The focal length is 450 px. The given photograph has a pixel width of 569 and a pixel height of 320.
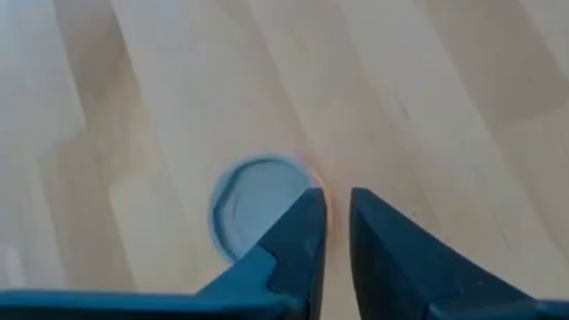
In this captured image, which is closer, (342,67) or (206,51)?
(342,67)

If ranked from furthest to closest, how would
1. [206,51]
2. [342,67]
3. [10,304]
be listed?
[206,51], [342,67], [10,304]

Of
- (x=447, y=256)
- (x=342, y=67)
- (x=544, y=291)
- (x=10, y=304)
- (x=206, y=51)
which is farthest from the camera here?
(x=206, y=51)

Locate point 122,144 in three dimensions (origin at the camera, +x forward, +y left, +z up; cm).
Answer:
(30.9, 11.0, 1.1)

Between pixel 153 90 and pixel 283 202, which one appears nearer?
pixel 283 202

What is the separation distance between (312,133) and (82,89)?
17.6 cm

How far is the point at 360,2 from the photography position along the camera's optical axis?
0.271 metres

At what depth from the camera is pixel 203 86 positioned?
0.972ft

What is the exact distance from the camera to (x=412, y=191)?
249mm

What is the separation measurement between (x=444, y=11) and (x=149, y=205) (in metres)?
0.220

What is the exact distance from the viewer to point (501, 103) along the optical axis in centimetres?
24.0

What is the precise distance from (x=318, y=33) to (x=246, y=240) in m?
0.133

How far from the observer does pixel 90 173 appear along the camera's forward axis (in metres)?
0.314

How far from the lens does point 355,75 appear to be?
266mm

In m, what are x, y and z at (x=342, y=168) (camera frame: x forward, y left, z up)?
(0.263, -0.034, -0.005)

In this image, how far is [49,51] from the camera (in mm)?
339

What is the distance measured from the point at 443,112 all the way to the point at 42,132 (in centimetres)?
27.9

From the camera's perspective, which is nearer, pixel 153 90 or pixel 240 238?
pixel 240 238

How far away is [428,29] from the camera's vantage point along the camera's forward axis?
0.257 m

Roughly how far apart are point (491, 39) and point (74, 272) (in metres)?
0.301

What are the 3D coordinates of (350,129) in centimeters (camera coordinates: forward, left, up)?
(26.4, -3.9, 1.8)

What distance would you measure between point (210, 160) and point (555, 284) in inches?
7.98

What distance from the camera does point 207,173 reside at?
288 mm
